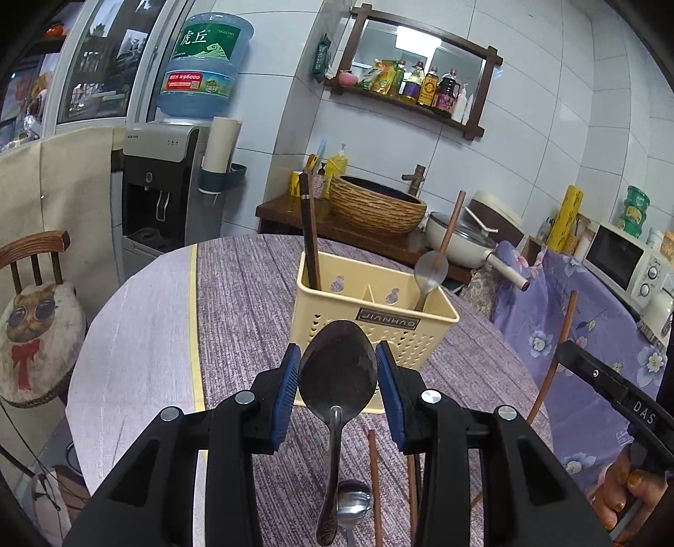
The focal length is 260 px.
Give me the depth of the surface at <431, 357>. 39.1 centimetres
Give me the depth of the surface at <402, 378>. 8.8 centimetres
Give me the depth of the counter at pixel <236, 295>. 39.0 centimetres
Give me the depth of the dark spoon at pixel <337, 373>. 10.4 centimetres
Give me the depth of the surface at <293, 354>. 10.9 centimetres
